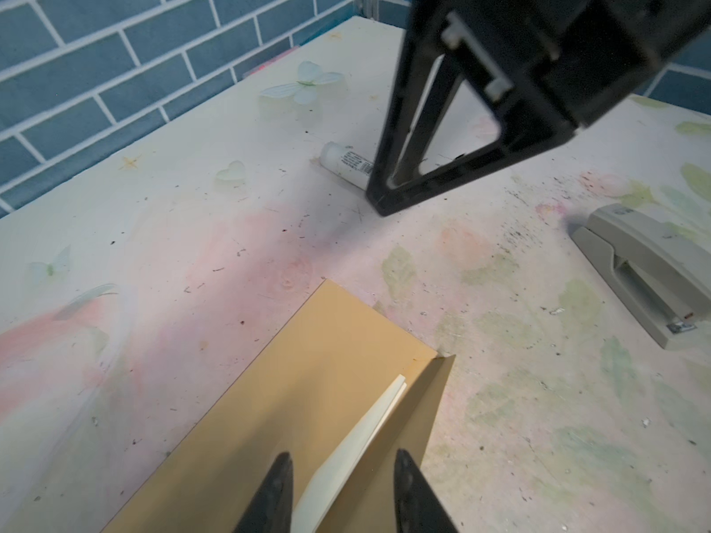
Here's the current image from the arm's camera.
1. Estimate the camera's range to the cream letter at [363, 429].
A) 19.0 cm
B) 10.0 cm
A) 19.0 cm
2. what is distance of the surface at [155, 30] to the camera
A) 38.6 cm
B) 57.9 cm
A) 38.6 cm
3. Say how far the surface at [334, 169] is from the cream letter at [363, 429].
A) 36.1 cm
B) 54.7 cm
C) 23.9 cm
C) 23.9 cm
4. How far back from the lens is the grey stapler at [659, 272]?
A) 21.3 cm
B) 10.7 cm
A) 21.3 cm
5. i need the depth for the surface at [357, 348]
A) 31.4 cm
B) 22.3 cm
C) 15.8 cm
B) 22.3 cm
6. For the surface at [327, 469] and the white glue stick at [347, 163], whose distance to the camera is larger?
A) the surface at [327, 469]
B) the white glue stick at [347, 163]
B) the white glue stick at [347, 163]
